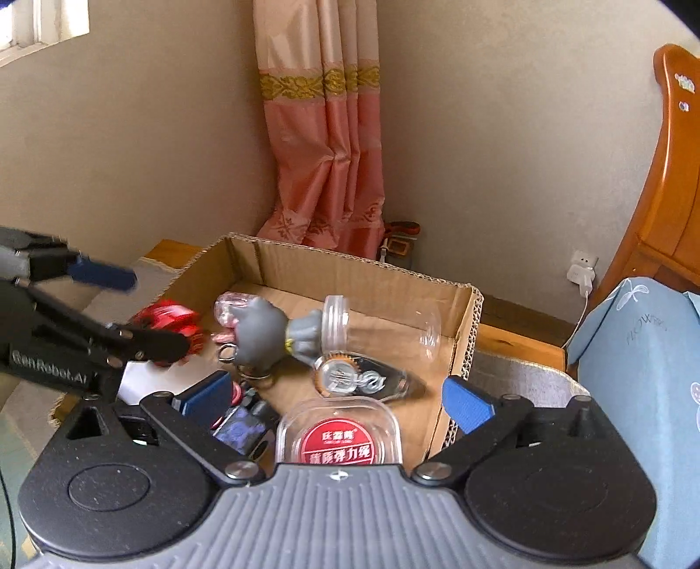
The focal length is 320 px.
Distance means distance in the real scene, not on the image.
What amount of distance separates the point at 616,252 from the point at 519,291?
0.374 meters

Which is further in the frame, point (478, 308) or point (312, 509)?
point (478, 308)

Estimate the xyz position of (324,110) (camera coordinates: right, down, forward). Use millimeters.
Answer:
(-27, -357, 541)

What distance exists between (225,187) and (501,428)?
2.199ft

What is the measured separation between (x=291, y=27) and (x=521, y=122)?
1.935 feet

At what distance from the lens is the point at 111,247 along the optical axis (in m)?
0.413

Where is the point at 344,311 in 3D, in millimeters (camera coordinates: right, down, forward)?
(4, 9, 246)

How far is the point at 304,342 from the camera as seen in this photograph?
24.2 centimetres

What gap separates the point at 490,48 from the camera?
0.548 meters

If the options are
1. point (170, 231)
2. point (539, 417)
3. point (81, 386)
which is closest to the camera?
point (539, 417)

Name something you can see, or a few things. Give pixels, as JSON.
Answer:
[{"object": "clear glossy plastic jar", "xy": [385, 328]}]

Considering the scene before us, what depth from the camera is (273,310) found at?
250 mm

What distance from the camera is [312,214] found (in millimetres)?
677

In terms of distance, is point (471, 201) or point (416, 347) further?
point (471, 201)

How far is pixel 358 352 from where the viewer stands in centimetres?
28.3

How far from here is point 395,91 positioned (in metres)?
0.732

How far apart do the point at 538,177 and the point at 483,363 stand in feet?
2.304

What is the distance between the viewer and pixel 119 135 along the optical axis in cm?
35.6
